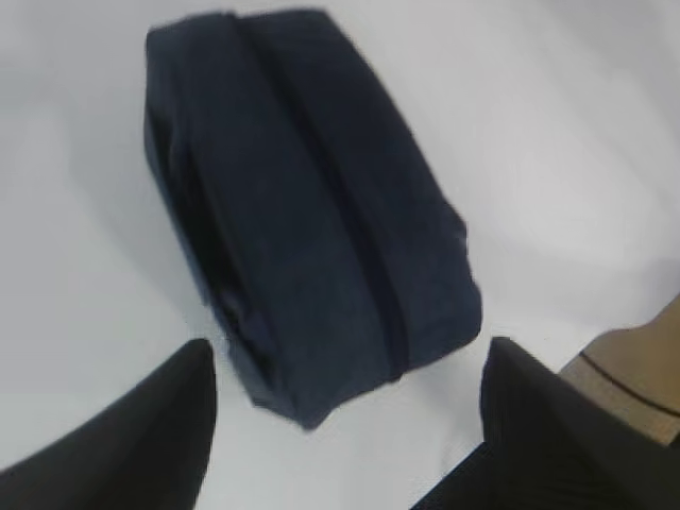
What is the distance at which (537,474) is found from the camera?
3.59 inches

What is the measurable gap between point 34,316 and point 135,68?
201 mm

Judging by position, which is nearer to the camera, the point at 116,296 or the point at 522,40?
the point at 116,296

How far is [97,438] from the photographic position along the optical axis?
7.8 centimetres

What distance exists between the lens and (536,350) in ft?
1.505

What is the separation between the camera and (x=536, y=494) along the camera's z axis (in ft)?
0.301

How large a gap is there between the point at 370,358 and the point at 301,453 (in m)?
0.188

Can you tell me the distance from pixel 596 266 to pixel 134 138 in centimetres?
41.6

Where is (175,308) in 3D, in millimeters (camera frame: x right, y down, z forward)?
(-123, 53, 391)

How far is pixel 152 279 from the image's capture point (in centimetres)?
39.1

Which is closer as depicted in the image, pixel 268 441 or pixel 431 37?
pixel 268 441

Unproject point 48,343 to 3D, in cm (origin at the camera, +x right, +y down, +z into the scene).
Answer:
(-20.3, 7.3, 36.7)

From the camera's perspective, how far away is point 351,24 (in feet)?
1.534

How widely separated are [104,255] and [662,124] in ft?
1.752

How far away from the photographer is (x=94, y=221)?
388 mm

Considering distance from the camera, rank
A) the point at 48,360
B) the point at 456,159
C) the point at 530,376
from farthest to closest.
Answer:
the point at 456,159 → the point at 48,360 → the point at 530,376

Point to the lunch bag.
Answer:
(309, 201)

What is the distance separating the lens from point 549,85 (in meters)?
0.508
